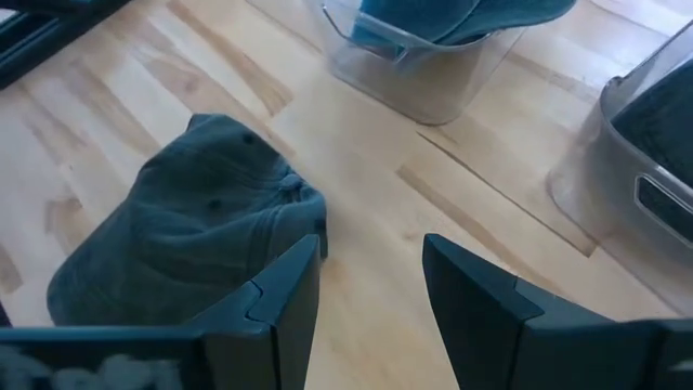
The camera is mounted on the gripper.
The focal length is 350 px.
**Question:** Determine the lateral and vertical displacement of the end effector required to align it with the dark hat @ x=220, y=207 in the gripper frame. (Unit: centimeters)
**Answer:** Left 11.6 cm, then down 5.6 cm

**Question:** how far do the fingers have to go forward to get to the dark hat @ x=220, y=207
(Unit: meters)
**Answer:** ~0.175 m

